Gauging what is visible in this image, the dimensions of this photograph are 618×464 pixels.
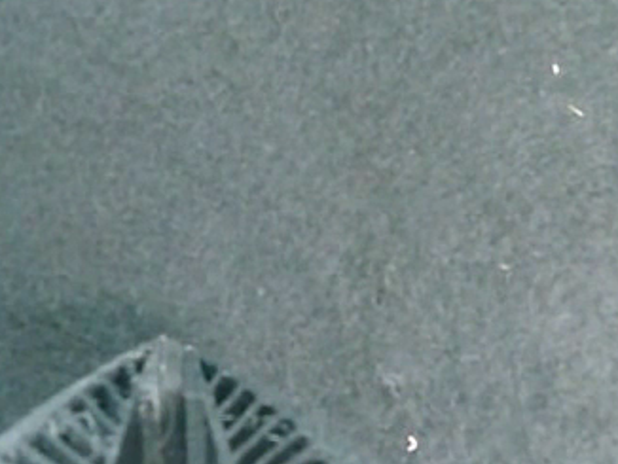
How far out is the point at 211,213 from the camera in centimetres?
14.6

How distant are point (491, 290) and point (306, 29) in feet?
0.177

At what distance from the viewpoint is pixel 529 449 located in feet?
0.460

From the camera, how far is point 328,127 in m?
0.148

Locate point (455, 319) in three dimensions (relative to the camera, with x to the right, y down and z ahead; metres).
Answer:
(0.024, 0.014, 0.143)

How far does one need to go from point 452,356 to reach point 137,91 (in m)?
0.070

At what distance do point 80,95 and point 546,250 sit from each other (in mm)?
83

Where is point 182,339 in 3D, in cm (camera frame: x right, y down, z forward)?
(-2.1, 1.8, 14.3)

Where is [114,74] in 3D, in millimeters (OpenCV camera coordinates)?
(-34, -28, 150)

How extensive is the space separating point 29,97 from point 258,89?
41 mm

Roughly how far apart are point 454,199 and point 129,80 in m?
0.059

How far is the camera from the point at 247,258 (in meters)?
0.145

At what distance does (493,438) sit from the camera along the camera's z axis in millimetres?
141

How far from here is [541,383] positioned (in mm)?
142

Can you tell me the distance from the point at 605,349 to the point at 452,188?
0.035 meters

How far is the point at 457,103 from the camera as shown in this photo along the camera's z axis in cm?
14.8

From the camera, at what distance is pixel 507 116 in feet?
0.484

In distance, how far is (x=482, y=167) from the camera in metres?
0.146
